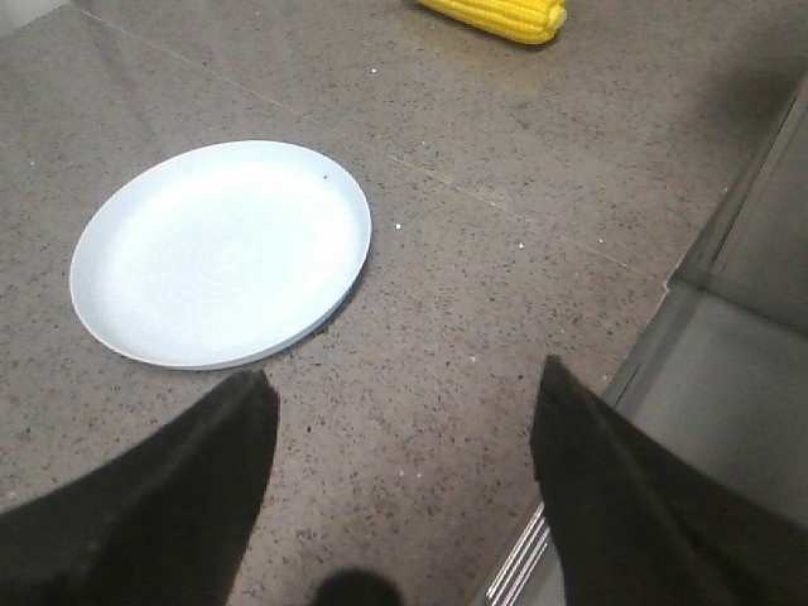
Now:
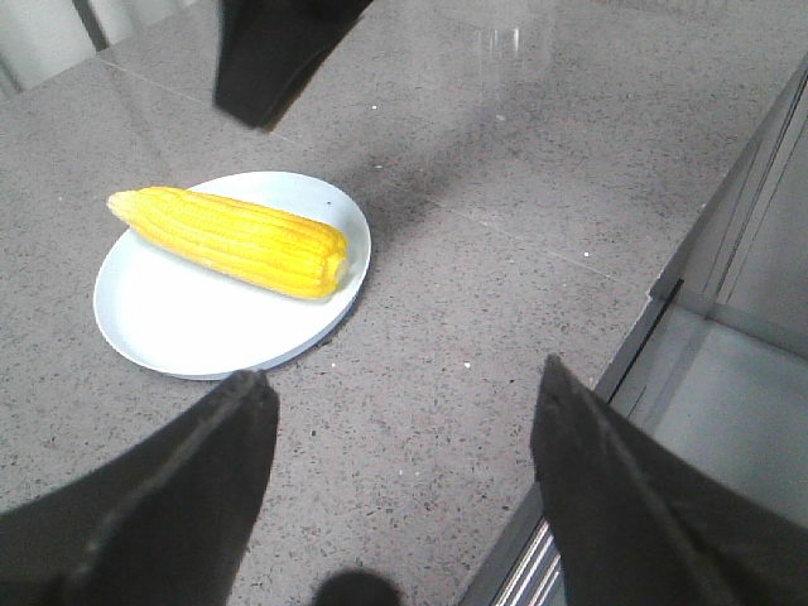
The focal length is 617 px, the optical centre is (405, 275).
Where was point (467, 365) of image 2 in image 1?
[473, 359]
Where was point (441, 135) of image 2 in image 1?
[445, 103]
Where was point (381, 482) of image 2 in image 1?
[381, 484]
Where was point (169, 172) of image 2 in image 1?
[152, 136]
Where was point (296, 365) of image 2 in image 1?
[289, 355]
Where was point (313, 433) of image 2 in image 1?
[308, 430]
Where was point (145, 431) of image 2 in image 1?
[128, 424]
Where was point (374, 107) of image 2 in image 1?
[373, 71]
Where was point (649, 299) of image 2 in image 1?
[667, 291]
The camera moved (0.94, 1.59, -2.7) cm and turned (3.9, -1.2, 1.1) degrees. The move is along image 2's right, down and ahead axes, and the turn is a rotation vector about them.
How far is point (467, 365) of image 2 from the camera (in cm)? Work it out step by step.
In image 1: (473, 359)
Lens distortion: small
Corrected for the turn = (473, 359) rotated by (-3.9, 1.2, -1.1) degrees = (489, 401)
Disparity in y = 401 − 365 = 36 px
Pixels from centre = 401 − 275 = 126 px
Depth = (focal length × move down − pixels from centre × move ahead) ÷ disparity = (617 × 1.59 − 126 × (-2.7)) ÷ 36 = (981.03 − (-340.2)) ÷ 36 = 1321.23 ÷ 36 = 36.7 cm
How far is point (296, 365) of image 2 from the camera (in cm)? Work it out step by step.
In image 1: (289, 355)
Lens distortion: small
Corrected for the turn = (289, 355) rotated by (-3.9, 1.2, -1.1) degrees = (303, 400)
Disparity in y = 400 − 365 = 35 px
Pixels from centre = 400 − 275 = 125 px
Depth = (focal length × move down − pixels from centre × move ahead) ÷ disparity = (617 × 1.59 − 125 × (-2.7)) ÷ 35 = (981.03 − (-337.5)) ÷ 35 = 1318.53 ÷ 35 = 37.7 cm
